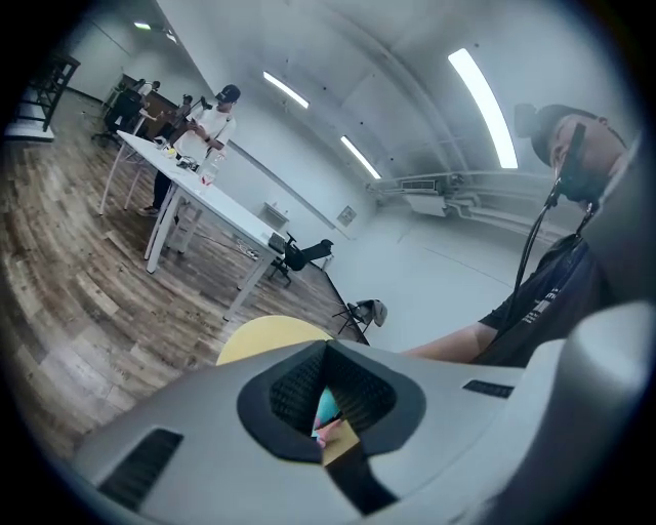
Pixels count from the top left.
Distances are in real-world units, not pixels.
| direct distance point (328, 318)–point (427, 313) | 1.77 m |
| point (280, 131) camera range | 3.58 m |
| camera range to point (239, 150) | 3.44 m |
| proximity winner point (328, 318) vs point (227, 159) | point (328, 318) |
| closer to camera (point (330, 200) vs point (427, 313)) | point (427, 313) |
| point (443, 275) depth from viewpoint | 2.44 m |
